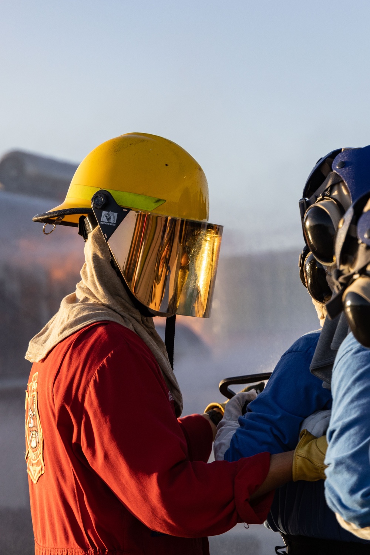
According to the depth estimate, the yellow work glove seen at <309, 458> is 4.6 ft from the camera.
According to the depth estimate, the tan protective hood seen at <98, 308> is 5.2 ft from the camera.
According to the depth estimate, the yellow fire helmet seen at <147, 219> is 5.4 ft from the camera.
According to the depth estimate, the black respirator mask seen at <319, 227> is 4.1 ft from the camera.
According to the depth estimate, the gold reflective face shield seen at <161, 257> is 5.5 ft from the camera.
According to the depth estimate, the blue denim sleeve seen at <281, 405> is 4.9 ft from the camera.
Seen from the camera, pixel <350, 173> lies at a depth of 4.2 ft.
